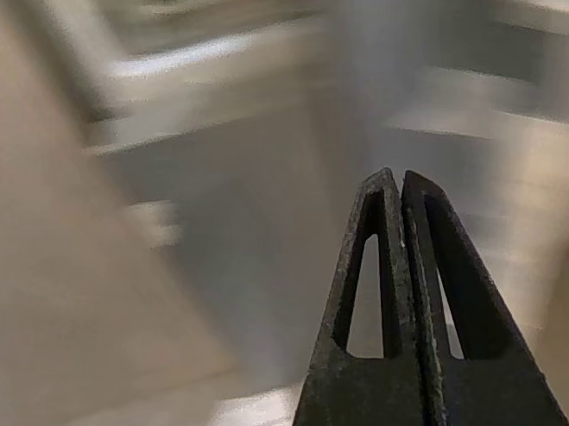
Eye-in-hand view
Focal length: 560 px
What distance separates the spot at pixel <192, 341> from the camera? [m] Close to 1.23 metres.
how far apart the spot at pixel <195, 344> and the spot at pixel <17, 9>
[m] About 0.80 metres, straight-line.
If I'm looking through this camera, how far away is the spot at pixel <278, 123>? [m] The depth is 0.72 metres.
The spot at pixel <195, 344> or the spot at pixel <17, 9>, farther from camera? The spot at pixel <195, 344>, I'd say.
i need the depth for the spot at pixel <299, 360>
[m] The depth is 1.20 metres.
